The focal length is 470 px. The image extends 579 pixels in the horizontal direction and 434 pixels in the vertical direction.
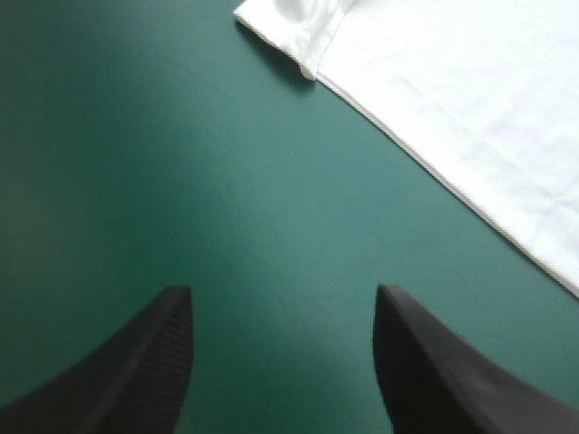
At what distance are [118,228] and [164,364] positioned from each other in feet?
0.915

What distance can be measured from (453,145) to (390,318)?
29.2 centimetres

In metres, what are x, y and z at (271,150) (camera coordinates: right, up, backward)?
(-0.014, 0.053, -0.369)

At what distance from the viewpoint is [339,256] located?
0.342 m

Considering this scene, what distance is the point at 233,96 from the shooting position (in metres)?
0.385

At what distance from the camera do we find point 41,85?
393 millimetres

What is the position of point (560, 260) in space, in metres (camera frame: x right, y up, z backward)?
(0.190, -0.030, -0.338)

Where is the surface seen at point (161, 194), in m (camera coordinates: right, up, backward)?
(-0.099, 0.018, -0.361)

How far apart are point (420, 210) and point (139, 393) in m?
0.298

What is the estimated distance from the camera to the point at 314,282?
1.108ft

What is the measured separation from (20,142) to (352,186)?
10.60 inches

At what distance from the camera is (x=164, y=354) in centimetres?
9.6

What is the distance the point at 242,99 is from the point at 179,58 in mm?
69

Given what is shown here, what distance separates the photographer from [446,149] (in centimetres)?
36.5

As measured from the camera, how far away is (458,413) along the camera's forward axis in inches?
2.77

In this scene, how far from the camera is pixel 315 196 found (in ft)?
1.171

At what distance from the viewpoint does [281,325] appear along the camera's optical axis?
0.330m

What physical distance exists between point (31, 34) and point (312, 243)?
31.1 centimetres
